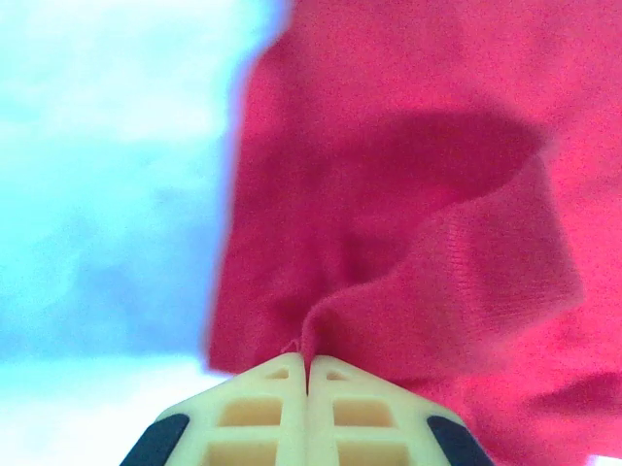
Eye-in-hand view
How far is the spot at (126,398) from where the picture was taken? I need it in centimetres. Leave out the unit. 15.1
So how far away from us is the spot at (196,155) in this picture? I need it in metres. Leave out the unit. 0.159
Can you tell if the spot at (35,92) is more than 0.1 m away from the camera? yes
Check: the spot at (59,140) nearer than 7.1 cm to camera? no
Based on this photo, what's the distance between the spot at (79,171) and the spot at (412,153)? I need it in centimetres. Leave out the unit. 13.8
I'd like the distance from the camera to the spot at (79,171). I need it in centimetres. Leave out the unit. 15.7
